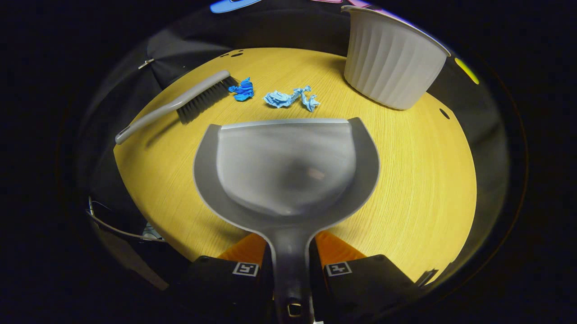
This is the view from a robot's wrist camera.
I need the actual distance from the darker blue scrap at (x=244, y=90) to the small grey broom at (x=180, y=104), not the on-screen one. In metres, please. -> ~0.125 meters
I need the actual distance from the surface at (x=392, y=210) to the grey dustpan at (x=289, y=166), not the on-screen one. In metres, please. -> ~0.153 meters
I need the actual distance from the surface at (x=268, y=137) to the surface at (x=253, y=189), not the on-screen one. In metres, please. -> ~0.078 meters
I need the actual distance from the surface at (x=316, y=99) to the surface at (x=361, y=104), not the on-screen one. In metres, please. -> ~0.085 meters
I need the actual distance from the surface at (x=187, y=242) to the surface at (x=344, y=222), not the on-screen one. In metres, please. -> ~0.215 meters
Give me the range from the camera to the grey dustpan at (x=289, y=166). In metres, please. -> 0.171 meters or so.
distance camera the darker blue scrap at (x=244, y=90)
In metres, please. -> Somewhere near 0.227 meters.
Find the distance between the surface at (x=392, y=210) and the camera. In metres, please. -> It's 0.145 meters away.
